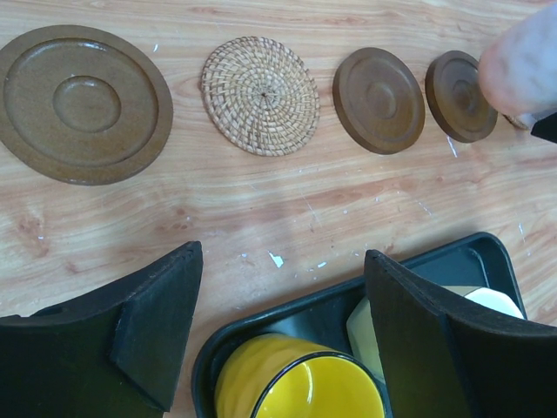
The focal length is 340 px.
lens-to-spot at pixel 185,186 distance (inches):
10
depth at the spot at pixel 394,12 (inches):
15
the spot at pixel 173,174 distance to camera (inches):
10
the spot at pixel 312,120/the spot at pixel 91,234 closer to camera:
spot at pixel 91,234
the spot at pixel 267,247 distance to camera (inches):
11
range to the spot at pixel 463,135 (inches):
15
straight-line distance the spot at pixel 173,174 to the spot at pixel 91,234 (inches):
3
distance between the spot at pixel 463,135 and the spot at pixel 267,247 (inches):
11
